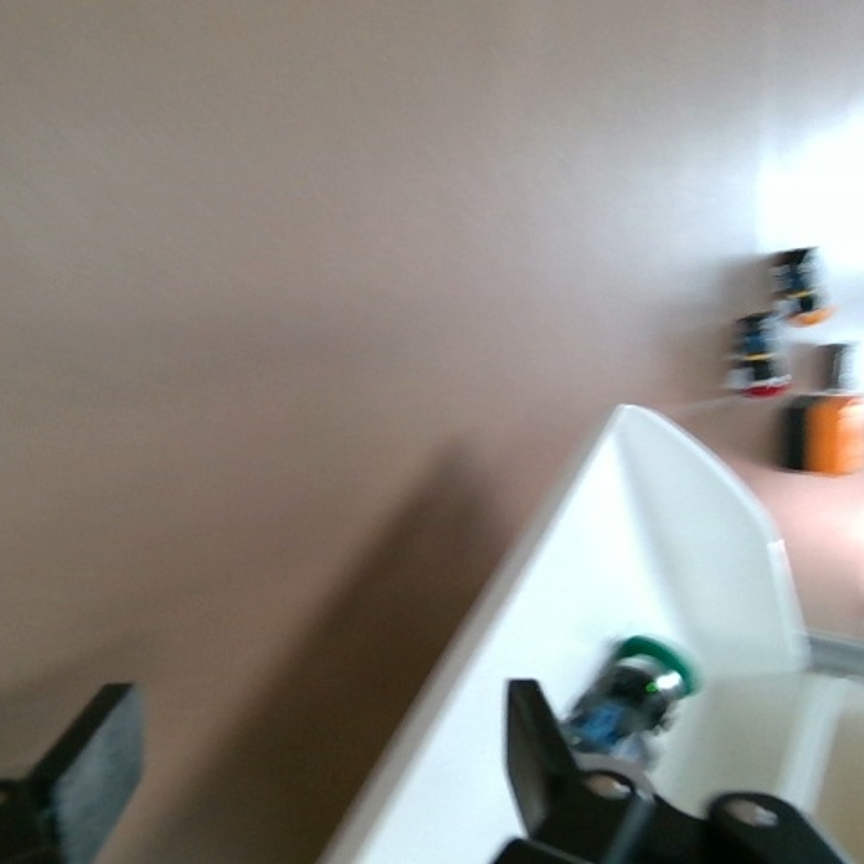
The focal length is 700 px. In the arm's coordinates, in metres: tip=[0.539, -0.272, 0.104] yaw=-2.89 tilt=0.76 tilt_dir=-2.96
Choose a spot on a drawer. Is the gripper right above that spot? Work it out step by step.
Drawer: pixel (688, 540)
Spot straight below the gripper: (115, 586)
Offset right in the picture ~ 0.287 m
Offset up in the picture ~ -0.028 m, after correcting for the viewing angle (in raw pixels, the point is above the landing spot)
Picture right, in the arm's axes = (cos(yaw), sin(yaw)) = (cos(-2.89), sin(-2.89)) = (-0.969, -0.249)
Picture up, in the arm's axes = (-sin(yaw), cos(yaw)) = (0.249, -0.969)
Move = offset right * picture right + offset up * picture up = 0.287 * (-0.969, -0.249) + (-0.028) * (0.249, -0.969) = (-0.285, -0.044) m
Target = tip + move = (0.539, -0.272) + (-0.285, -0.044) = (0.254, -0.316) m
Distance to move = sqrt((-0.285)**2 + (-0.044)**2) = 0.288 m
Lined up (within 0.02 m)? 0.288 >= 0.02, so no
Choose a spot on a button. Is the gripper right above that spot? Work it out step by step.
Button: pixel (634, 693)
Spot straight below the gripper: (115, 586)
Offset right in the picture ~ 0.221 m
Offset up in the picture ~ -0.092 m
Picture right, in the arm's axes = (cos(yaw), sin(yaw)) = (cos(-2.89), sin(-2.89)) = (-0.969, -0.249)
Picture up, in the arm's axes = (-sin(yaw), cos(yaw)) = (0.249, -0.969)
Move = offset right * picture right + offset up * picture up = 0.221 * (-0.969, -0.249) + (-0.092) * (0.249, -0.969) = (-0.237, 0.034) m
Target = tip + move = (0.539, -0.272) + (-0.237, 0.034) = (0.302, -0.238) m
Distance to move = sqrt((-0.237)**2 + 0.034**2) = 0.239 m
Lined up (within 0.02 m)? 0.239 >= 0.02, so no
